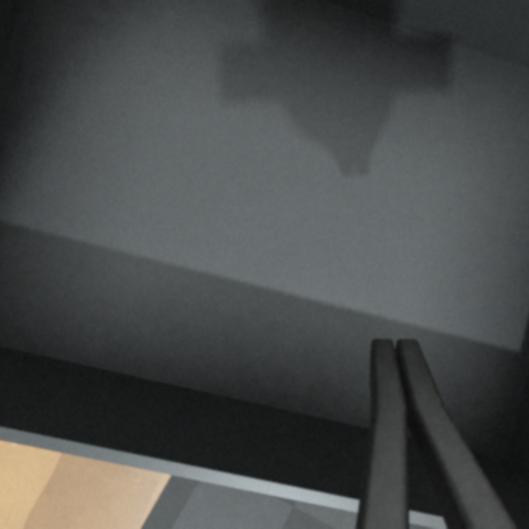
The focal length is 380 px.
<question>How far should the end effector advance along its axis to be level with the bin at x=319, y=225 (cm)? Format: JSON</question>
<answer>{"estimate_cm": 9.2}</answer>
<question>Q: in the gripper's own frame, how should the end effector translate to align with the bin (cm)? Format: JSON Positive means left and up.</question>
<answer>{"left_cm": 2.4, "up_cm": 0.0}</answer>
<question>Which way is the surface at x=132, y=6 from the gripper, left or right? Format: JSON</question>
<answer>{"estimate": "left"}</answer>
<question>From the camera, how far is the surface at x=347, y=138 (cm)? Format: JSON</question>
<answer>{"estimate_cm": 19.6}</answer>
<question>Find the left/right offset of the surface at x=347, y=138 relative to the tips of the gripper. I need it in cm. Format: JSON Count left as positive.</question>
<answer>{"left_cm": 1.0}</answer>
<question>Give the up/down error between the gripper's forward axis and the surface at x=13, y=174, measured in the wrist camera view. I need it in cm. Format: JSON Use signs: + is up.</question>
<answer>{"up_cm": 2.6}</answer>
